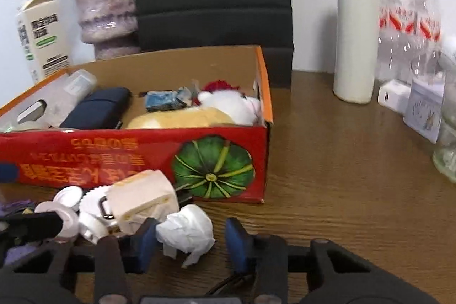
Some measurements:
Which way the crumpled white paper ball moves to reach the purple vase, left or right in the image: left.
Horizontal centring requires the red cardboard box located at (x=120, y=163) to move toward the right.
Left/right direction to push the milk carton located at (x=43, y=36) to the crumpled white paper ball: right.
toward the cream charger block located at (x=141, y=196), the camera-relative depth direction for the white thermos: closer
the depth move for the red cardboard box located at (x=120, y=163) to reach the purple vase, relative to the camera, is farther
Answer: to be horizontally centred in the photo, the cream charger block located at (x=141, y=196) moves right.
